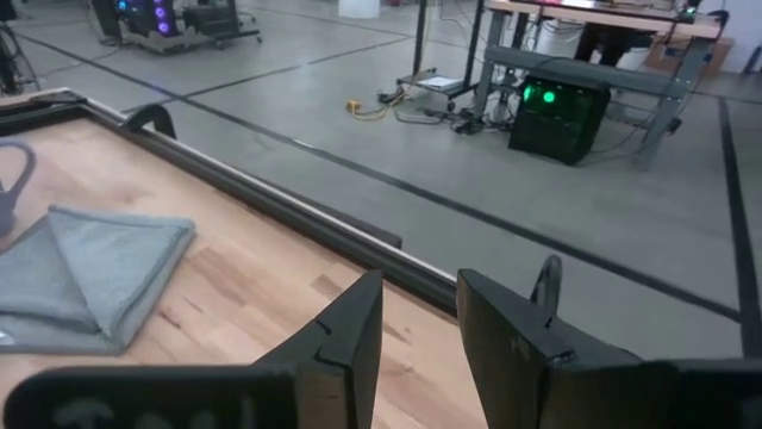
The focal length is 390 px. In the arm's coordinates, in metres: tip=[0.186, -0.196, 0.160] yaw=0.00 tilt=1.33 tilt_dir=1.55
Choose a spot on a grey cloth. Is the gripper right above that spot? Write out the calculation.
Grey cloth: pixel (88, 263)
Going straight down, the gripper lands: below the image
Offset right in the image ~ -0.252 m
Offset up in the image ~ 0.170 m
Image right, in the arm's axes = (cos(yaw), sin(yaw)) = (cos(0.00), sin(0.00)) = (1.000, 0.000)
Image up, in the arm's axes = (-sin(yaw), cos(yaw)) = (0.000, 1.000)
Move = offset right * image right + offset up * image up = -0.252 * (1.000, 0.000) + 0.170 * (0.000, 1.000) = (-0.252, 0.170) m
New position = tip + move = (0.186, -0.196) + (-0.252, 0.170) = (-0.066, -0.026) m
Length of the move = sqrt((-0.252)**2 + 0.170**2) = 0.304 m
Lined up (within 0.02 m)? 0.304 >= 0.02, so no
